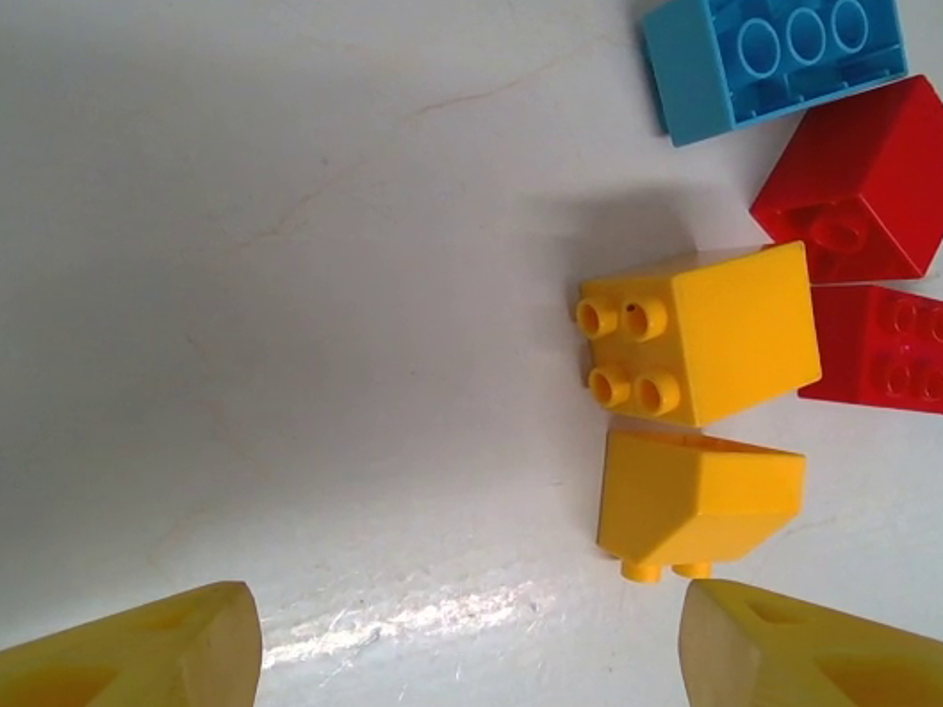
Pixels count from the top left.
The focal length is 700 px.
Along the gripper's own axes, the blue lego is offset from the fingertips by 6.6cm to the right, 6.7cm up and 10.5cm forward.
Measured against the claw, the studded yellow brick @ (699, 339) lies right.
